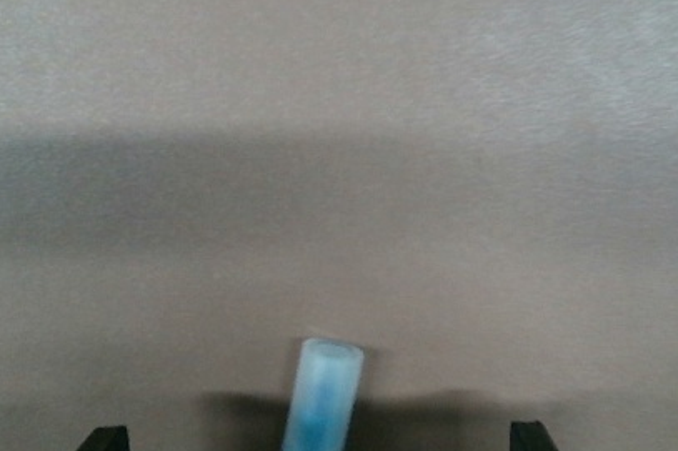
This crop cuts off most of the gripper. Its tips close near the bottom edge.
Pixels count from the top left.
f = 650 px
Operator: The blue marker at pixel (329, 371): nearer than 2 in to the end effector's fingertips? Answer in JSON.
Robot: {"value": true}
